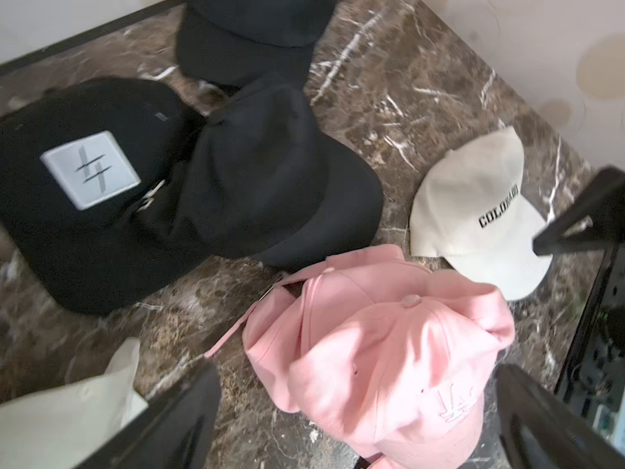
<question>What's the distance from the claw tips to the pink LA cap at (373, 353)? Tell me briefly.</question>
<answer>The pink LA cap at (373, 353) is 11.6 cm away.</answer>
<question>In image terms, is the off-white COLORADO cap at (475, 222) left of the end effector?</question>
<answer>no</answer>
<question>Question for the scene: gripper goes 16 cm ahead in its facing direction — is the off-white COLORADO cap at (475, 222) still beyond it?</question>
<answer>yes</answer>
